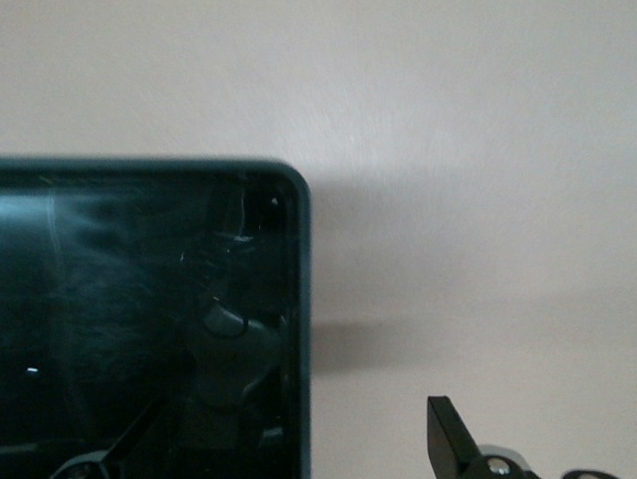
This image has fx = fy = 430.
What depth would a depth sensor at the camera report for the box wall at (303, 348)? Answer: 24.6cm
How far back from the lens is the spot at (497, 443)? Answer: 26.8cm
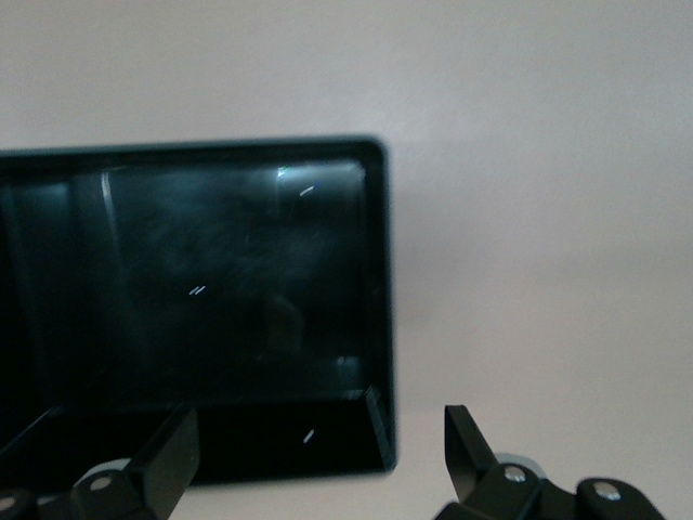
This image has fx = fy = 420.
What depth would a depth sensor at the camera report for the box at (217, 293)? Answer: 37.4cm
How far back from the lens is the spot at (617, 367)? Answer: 41.1cm
